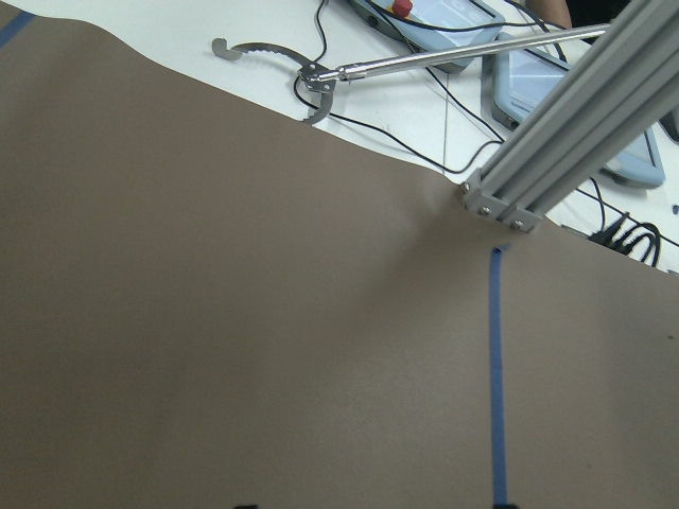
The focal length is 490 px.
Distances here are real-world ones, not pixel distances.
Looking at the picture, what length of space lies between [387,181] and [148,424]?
0.255 m

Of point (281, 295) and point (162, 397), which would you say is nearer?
point (162, 397)

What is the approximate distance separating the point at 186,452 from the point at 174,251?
0.389ft

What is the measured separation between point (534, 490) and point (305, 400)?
0.511 ft

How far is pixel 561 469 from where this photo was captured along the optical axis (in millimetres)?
322

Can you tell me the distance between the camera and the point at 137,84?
1.194ft

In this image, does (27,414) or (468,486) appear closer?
(27,414)

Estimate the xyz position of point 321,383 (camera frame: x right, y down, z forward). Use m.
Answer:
(-0.011, 0.075, 0.293)

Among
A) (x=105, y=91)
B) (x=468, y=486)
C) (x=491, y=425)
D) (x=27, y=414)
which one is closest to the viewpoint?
(x=27, y=414)

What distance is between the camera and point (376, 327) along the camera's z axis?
0.328m

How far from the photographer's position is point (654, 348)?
0.417 metres

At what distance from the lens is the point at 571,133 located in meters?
0.343

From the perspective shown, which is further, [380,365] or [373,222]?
[373,222]

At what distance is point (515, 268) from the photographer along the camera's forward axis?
406 mm

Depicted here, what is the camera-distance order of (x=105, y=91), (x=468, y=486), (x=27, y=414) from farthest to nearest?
(x=105, y=91) → (x=468, y=486) → (x=27, y=414)

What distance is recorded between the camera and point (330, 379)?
29.7cm

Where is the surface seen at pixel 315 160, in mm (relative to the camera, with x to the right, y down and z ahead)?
(-19, -76, 390)

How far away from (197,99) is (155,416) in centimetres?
24.0

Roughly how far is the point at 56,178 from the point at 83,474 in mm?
174

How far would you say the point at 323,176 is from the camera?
38.4 cm

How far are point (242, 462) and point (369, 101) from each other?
19.60 inches

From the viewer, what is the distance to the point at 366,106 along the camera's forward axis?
2.061ft

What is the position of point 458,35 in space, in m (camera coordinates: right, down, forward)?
(0.182, -0.340, 0.754)
